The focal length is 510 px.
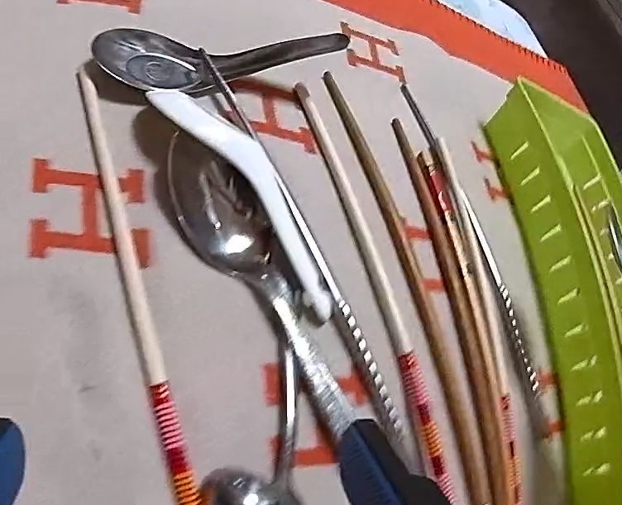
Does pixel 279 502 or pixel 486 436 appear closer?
pixel 279 502

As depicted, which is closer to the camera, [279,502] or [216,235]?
[279,502]

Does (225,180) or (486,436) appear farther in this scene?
(486,436)

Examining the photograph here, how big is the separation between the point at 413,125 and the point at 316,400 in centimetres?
18.7

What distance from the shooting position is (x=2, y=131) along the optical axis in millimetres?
178

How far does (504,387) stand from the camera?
0.24m

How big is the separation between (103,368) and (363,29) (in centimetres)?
28.6

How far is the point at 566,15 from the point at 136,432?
1.01 meters

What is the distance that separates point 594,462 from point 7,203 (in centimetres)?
32.5

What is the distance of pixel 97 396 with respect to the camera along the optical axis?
0.508ft

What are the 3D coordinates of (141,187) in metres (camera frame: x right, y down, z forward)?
(-0.068, -0.027, 0.198)

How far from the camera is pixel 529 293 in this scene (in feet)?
0.97

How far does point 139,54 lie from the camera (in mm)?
214

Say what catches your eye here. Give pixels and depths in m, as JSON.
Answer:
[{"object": "small steel spoon bowl", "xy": [241, 501], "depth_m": 0.161}, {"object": "red-ended chopstick", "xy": [129, 265], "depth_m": 0.178}, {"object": "white ceramic spoon", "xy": [269, 183], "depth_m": 0.204}, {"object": "green tray", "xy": [584, 315], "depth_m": 0.272}, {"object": "steel ladle spoon", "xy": [145, 63], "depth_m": 0.215}, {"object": "large steel spoon", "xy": [220, 224], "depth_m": 0.195}]

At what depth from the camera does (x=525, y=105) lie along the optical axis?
316 mm

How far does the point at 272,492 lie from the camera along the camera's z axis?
168 millimetres

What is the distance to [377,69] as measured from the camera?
0.32 m

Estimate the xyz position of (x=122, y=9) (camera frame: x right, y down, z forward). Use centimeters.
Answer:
(-9.3, -13.5, 24.0)
